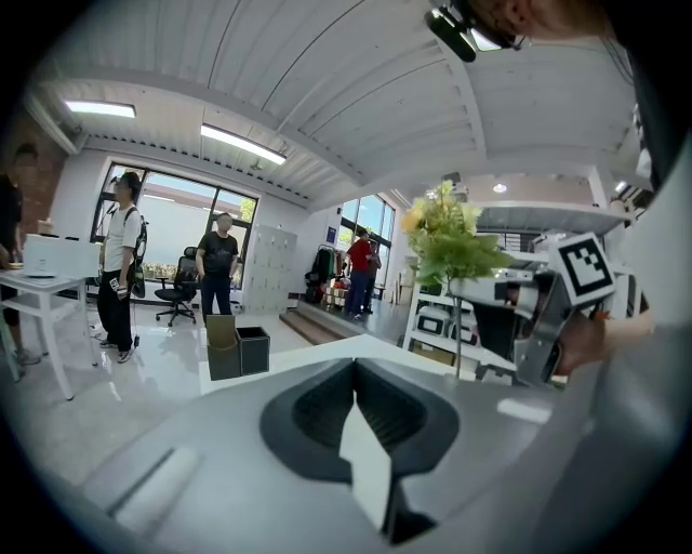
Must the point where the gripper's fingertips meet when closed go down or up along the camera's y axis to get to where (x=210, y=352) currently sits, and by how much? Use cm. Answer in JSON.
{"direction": "down", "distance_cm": 13.8}

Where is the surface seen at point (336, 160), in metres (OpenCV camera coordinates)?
(-0.197, -1.786, 2.178)

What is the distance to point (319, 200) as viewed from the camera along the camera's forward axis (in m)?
3.578

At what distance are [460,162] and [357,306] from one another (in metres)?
2.824

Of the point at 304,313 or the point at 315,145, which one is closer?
the point at 315,145

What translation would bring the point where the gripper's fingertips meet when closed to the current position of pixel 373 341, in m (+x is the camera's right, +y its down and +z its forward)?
(0.120, 0.292, 0.727)

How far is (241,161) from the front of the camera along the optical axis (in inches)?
91.77

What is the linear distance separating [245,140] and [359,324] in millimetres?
3091

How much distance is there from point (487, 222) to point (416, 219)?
5.842 feet

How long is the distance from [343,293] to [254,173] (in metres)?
3.173

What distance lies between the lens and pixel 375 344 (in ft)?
2.601

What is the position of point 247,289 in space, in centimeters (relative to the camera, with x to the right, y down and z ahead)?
(-203.2, 24.2, 291.3)

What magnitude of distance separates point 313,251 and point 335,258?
2.059 ft

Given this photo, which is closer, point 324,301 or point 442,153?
point 442,153

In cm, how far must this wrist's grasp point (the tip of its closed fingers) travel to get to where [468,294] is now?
14.6

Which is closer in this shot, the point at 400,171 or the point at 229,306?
the point at 229,306

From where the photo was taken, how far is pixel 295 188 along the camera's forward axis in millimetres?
3391

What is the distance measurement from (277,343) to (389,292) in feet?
16.498

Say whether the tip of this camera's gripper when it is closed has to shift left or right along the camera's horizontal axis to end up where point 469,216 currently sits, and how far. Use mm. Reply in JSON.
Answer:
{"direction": "right", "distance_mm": 162}

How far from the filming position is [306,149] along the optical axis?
182.5cm

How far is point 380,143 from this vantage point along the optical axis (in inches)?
70.44

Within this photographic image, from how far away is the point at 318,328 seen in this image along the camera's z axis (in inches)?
104.70

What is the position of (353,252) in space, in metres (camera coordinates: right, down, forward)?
(0.064, -0.472, 3.086)

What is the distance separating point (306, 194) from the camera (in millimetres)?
3623

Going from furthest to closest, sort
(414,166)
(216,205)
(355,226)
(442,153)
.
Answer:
(355,226) > (216,205) > (414,166) > (442,153)

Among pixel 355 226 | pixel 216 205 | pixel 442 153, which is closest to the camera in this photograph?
pixel 442 153

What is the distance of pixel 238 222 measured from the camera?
314.8 cm
